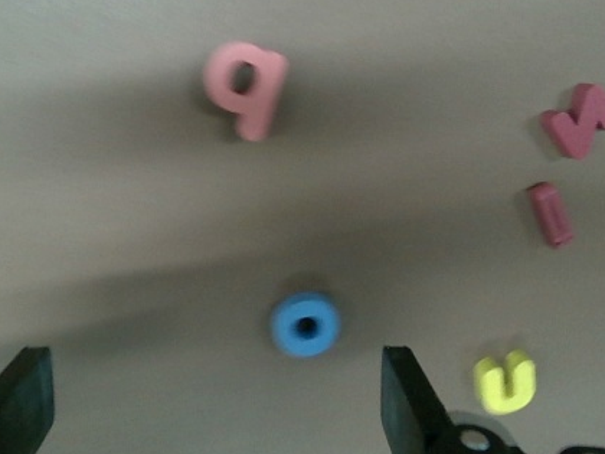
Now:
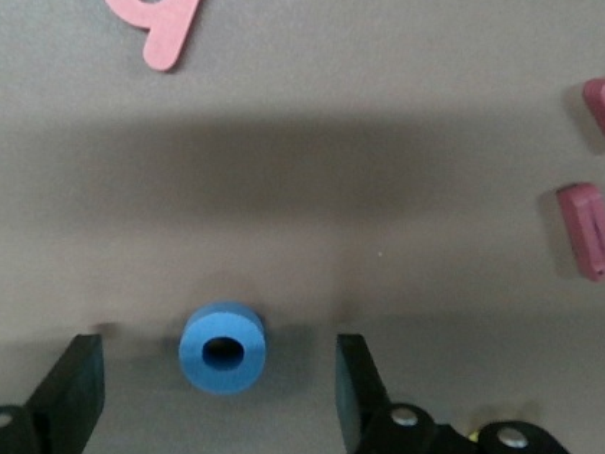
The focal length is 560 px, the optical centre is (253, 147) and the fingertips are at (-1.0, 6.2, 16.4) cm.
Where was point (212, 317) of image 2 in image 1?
[297, 306]
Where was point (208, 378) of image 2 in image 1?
[296, 346]
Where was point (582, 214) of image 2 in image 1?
[544, 204]
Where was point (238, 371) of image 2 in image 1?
[318, 339]
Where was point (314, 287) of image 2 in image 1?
[367, 280]
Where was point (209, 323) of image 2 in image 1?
[295, 310]
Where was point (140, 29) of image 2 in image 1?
[235, 113]
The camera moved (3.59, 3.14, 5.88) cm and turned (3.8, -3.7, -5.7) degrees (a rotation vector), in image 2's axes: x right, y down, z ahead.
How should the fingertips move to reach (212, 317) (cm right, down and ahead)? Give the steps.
Match in image 1: (297, 306)
Lens distortion: small
Without the rotation = (297, 306) rotated by (-3.8, 3.7, 5.7) degrees = (317, 354)
Shift in x = 317 - 212 = 105 px
Pixels from centre = 317 - 253 = 64 px
Depth = (focal length · move right - pixels from centre · move ahead) / shift = (560 · 3.59 - 64 · 5.88) / 105 = (2010.4 - 376.32) / 105 = 1634.08 / 105 = 15.6 cm
Right of the camera = (x - centre x) · depth / focal length = (212 - 253) · 15.6 / 560 = -1.1 cm
Down from the camera = (y - centre y) · depth / focal length = (317 - 147) · 15.6 / 560 = 4.7 cm
Offset = (right, down, depth) - fingertips = (-1.1, 4.7, 15.6) - (-1.0, 6.2, 16.4) = (-0.1, -1.5, -0.8) cm
Would closing now pinch that exact spot? maybe
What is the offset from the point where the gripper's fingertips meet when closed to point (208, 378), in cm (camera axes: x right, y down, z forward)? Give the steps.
Match in image 1: (296, 346)
Lens distortion: small
Without the rotation = (296, 346) rotated by (-3.8, 3.7, 5.7) degrees = (312, 395)
Shift in x = 312 - 208 = 104 px
Pixels from centre = 312 - 253 = 59 px
Depth = (focal length · move right - pixels from centre · move ahead) / shift = (560 · 3.59 - 59 · 5.88) / 104 = (2010.4 - 346.92) / 104 = 1663.48 / 104 = 16.0 cm
Right of the camera = (x - centre x) · depth / focal length = (208 - 253) · 16.0 / 560 = -1.3 cm
Down from the camera = (y - centre y) · depth / focal length = (378 - 147) · 16.0 / 560 = 6.6 cm
Offset = (right, down, depth) - fingertips = (-1.3, 6.6, 16.0) - (-1.0, 6.2, 16.4) = (-0.3, 0.4, -0.4) cm
Would closing now pinch that exact spot? yes
